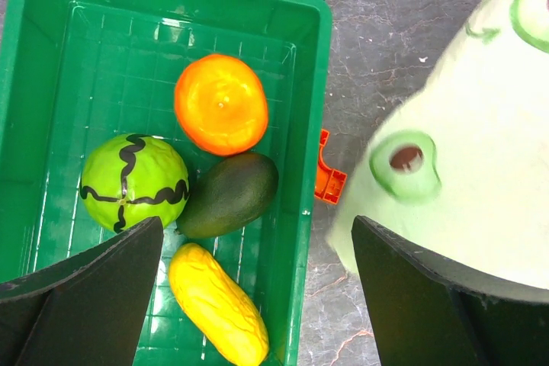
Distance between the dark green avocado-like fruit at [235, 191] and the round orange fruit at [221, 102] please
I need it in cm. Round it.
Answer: Somewhere around 7 cm.
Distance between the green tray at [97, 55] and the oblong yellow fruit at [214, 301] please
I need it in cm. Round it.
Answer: Somewhere around 24 cm.
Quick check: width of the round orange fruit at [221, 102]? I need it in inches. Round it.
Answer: Approximately 3 in.
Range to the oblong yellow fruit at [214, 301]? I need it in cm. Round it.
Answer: Somewhere near 27 cm.
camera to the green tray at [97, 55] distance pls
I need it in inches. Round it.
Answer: Roughly 12 in.
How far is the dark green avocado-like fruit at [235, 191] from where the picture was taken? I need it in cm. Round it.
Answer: The camera is 26 cm from the dark green avocado-like fruit at [235, 191].
